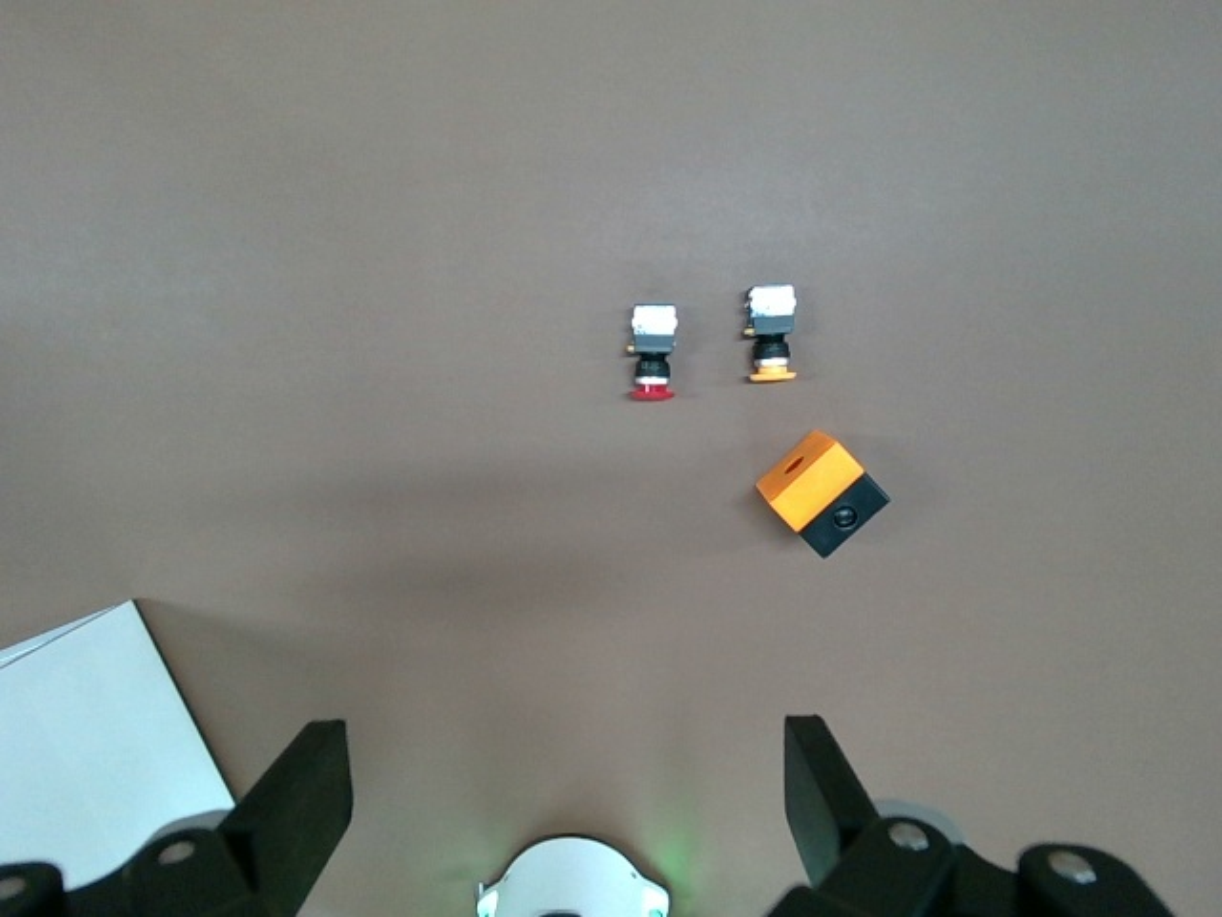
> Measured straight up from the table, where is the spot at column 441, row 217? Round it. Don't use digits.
zero inches
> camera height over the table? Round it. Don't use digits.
twenty-five inches
